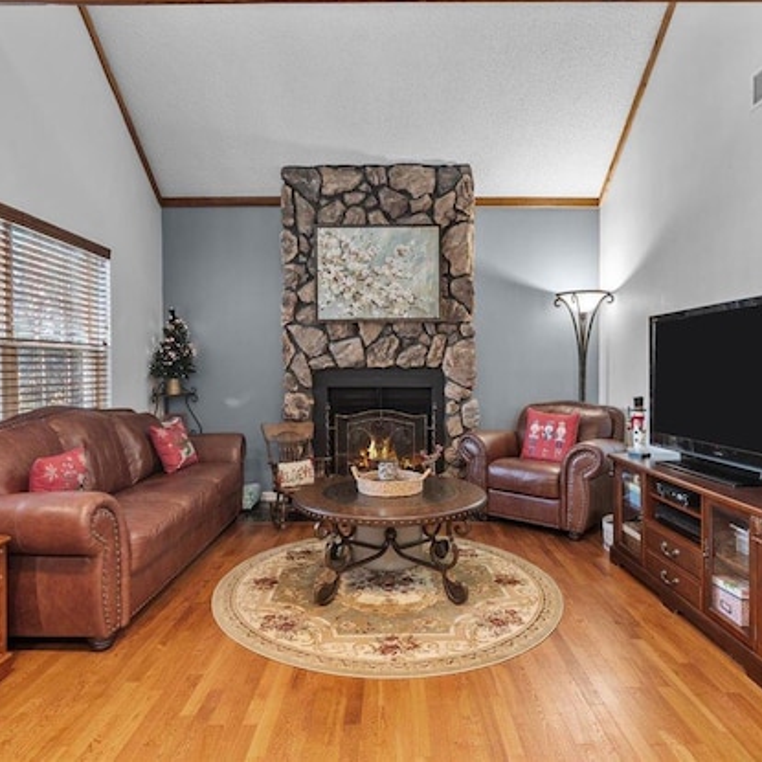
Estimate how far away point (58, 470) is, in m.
3.023
